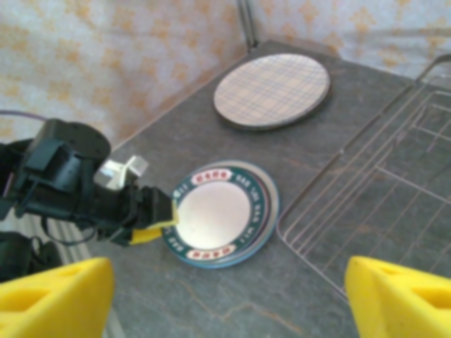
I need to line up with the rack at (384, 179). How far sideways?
Right: 24.9 centimetres.
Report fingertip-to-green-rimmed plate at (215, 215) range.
38.1 centimetres.
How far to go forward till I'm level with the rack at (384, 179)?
31.6 centimetres.
